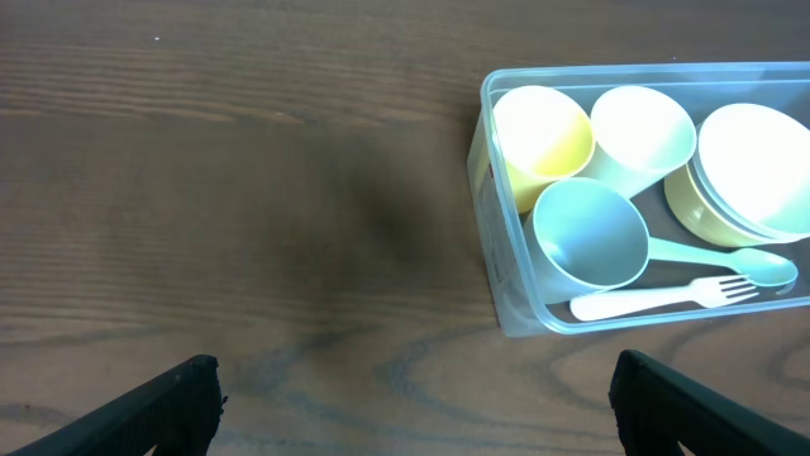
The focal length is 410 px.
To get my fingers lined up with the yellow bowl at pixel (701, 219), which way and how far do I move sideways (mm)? 236 mm to the right
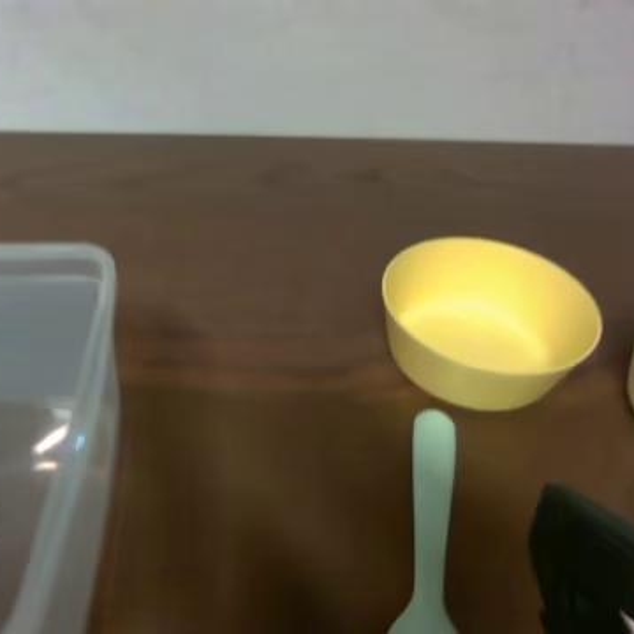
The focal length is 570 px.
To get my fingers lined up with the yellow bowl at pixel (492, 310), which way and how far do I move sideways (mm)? 160 mm to the right
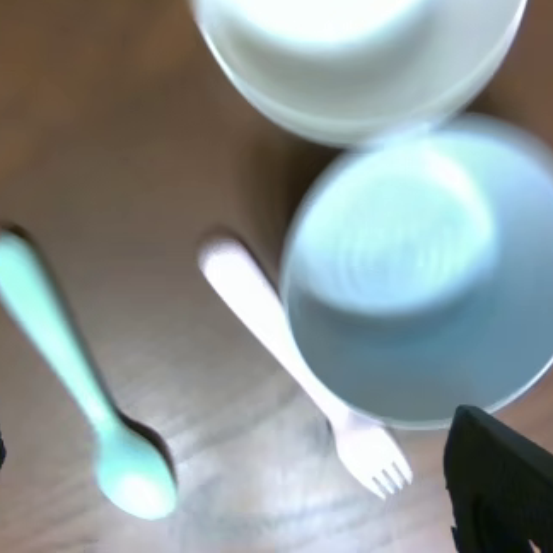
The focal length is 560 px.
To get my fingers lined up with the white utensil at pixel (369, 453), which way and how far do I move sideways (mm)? 76 mm to the right
